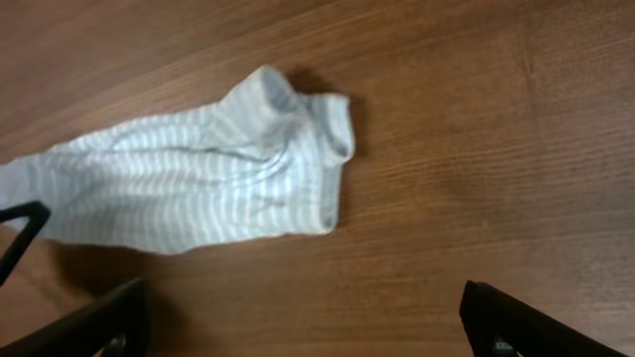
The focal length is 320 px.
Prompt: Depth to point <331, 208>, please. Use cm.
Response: about 22.3 cm

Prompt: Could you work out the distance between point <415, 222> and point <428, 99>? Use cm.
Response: about 8.0 cm

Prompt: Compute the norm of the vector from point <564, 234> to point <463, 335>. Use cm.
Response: about 9.0 cm

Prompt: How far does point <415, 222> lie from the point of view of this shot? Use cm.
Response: about 21.3 cm

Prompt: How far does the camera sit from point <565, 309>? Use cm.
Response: about 19.5 cm

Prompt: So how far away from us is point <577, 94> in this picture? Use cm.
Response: about 17.9 cm

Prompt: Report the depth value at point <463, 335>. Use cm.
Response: about 21.4 cm

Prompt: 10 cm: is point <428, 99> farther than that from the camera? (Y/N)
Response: Y

